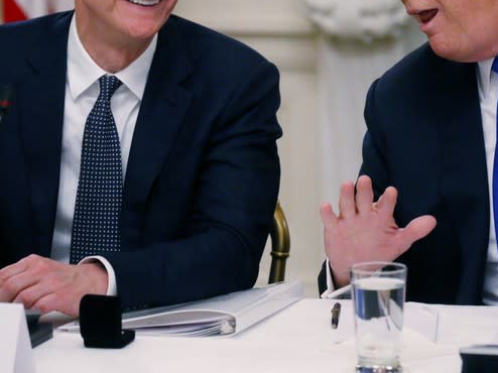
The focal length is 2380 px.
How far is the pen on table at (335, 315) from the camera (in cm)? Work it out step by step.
Edge pixels: (337, 302), (333, 329)
Physical size ≈ 4.0 cm
Size in the image = √((337 − 333)² + (329 − 302)²) = 27 px
Depth = focal length × physical size ÷ size in the image = 2380 × 4.0 ÷ 27 = 352.6 cm
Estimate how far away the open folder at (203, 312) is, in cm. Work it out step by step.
Edge pixels: (123, 328), (304, 291)
Physical size ≈ 27.7 cm
Size in the image = √((304 − 123)² + (328 − 291)²) = 185 px
Depth = focal length × physical size ÷ size in the image = 2380 × 27.7 ÷ 185 = 356.4 cm
